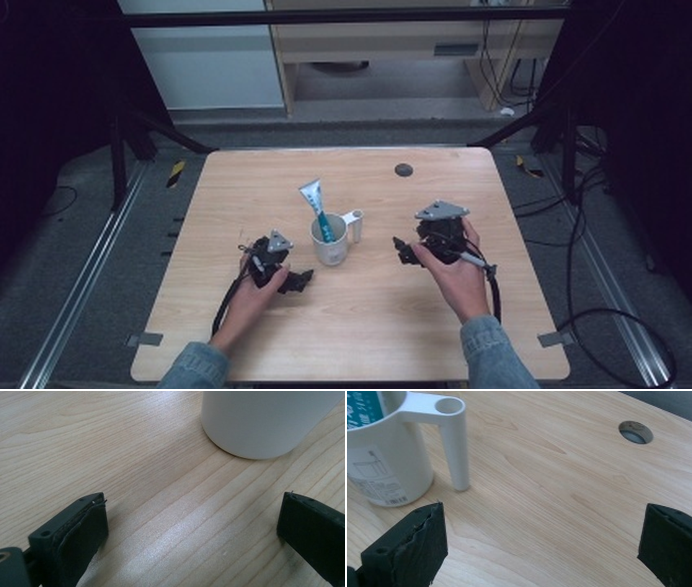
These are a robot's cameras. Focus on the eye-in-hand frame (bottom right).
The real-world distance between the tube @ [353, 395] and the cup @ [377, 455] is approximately 4.5 cm.
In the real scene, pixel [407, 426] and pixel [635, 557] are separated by 22.7 cm, point to point.
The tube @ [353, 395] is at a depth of 16.7 cm.
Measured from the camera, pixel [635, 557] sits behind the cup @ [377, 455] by 4.9 cm.
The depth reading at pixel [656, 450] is 31.2 cm.
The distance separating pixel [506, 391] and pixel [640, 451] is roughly 21.5 cm.
